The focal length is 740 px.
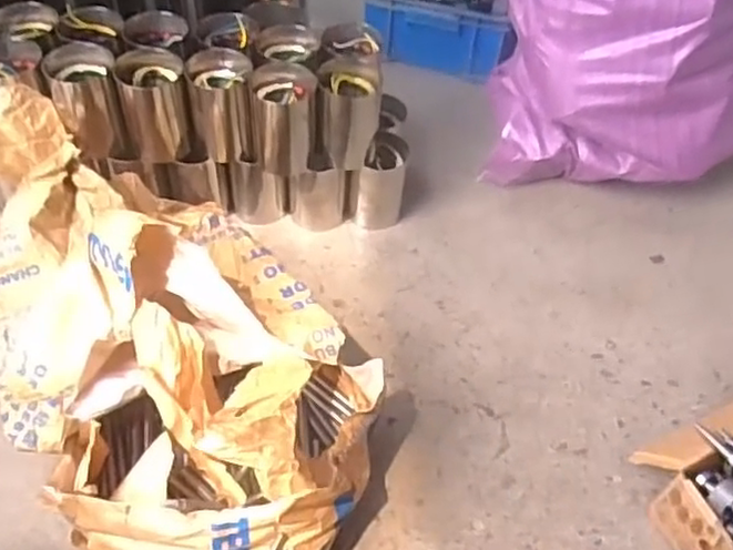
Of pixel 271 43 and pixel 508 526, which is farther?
pixel 271 43

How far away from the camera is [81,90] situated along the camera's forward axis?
1005 mm

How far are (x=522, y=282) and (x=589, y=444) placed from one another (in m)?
0.272

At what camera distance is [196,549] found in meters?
0.719

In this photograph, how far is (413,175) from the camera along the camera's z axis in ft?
4.009

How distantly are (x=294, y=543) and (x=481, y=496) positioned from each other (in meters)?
0.271

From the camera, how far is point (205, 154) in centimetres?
108.0

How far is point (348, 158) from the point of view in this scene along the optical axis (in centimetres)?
108.4

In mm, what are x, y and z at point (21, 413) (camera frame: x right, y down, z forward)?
(-364, 146, 782)

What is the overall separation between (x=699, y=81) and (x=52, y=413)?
3.139ft

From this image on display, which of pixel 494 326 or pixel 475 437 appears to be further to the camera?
pixel 494 326

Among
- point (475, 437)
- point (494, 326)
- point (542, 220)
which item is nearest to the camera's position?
point (475, 437)

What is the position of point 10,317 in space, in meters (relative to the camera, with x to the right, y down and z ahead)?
(-0.408, 0.049, 0.850)

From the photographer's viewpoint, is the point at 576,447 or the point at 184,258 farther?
the point at 576,447

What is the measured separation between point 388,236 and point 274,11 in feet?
1.500

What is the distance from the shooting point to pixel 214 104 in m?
1.008

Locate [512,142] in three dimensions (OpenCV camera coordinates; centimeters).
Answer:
(23.8, -21.6, 119.2)

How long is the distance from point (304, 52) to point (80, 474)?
650 mm

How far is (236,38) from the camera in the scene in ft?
3.564

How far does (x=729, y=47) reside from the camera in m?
1.079

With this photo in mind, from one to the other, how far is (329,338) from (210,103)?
38.7 cm

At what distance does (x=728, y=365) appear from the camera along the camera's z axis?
104.6 cm

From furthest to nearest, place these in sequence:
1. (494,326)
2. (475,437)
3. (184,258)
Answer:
(494,326)
(475,437)
(184,258)
